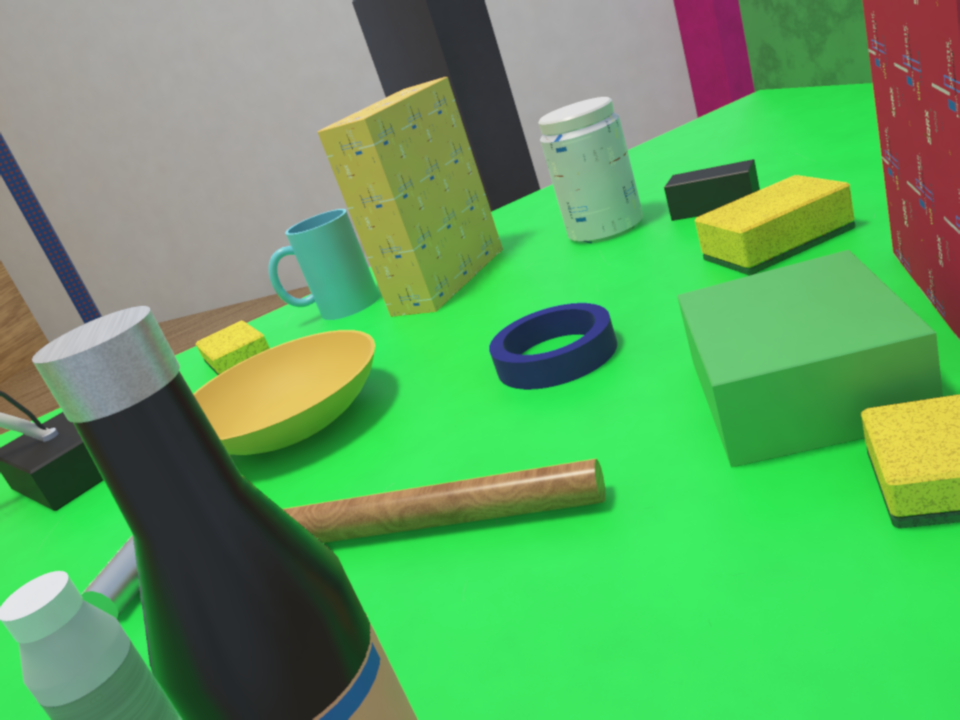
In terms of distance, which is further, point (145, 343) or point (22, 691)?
point (22, 691)

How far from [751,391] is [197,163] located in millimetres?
3792

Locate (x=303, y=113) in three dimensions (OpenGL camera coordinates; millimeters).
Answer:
(-772, 1079, -3587)

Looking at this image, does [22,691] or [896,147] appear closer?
[22,691]

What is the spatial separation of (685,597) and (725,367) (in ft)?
0.43

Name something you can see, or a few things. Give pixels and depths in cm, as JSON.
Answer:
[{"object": "jar", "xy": [591, 170], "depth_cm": 84.1}, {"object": "box", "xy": [709, 188], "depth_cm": 83.2}]

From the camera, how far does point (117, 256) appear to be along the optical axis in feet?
13.62

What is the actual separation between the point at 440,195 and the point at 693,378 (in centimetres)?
40.4

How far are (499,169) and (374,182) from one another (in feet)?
3.74

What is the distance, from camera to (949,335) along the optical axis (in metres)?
0.51

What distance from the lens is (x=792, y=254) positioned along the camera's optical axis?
27.02 inches

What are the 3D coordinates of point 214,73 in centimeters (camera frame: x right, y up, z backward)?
(-116.2, 125.4, -358.9)

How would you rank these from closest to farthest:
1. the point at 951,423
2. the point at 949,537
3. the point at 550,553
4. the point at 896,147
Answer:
1. the point at 949,537
2. the point at 951,423
3. the point at 550,553
4. the point at 896,147

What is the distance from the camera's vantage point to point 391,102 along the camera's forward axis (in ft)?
2.70

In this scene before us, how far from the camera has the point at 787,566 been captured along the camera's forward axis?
0.38m

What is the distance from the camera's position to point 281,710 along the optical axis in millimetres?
222

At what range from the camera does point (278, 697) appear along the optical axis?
0.724 ft

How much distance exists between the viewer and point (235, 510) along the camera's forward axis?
220 mm
